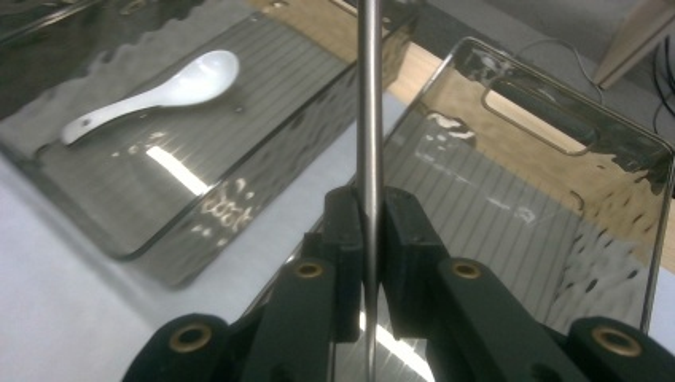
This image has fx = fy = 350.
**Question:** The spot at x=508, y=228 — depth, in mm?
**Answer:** 262 millimetres

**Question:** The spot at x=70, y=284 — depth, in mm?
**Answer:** 208 millimetres

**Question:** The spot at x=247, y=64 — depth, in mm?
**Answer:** 300 millimetres

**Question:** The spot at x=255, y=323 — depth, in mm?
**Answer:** 64 millimetres

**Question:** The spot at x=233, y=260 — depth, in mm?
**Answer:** 226 millimetres

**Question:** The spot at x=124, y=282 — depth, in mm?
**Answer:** 212 millimetres

